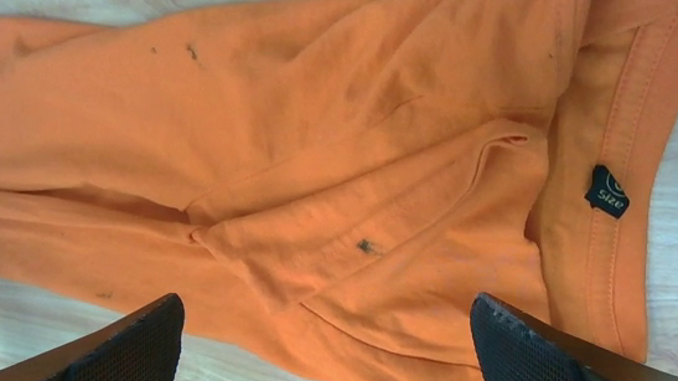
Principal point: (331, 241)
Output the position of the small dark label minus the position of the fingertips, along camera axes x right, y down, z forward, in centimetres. (11.1, -3.9, 4.3)
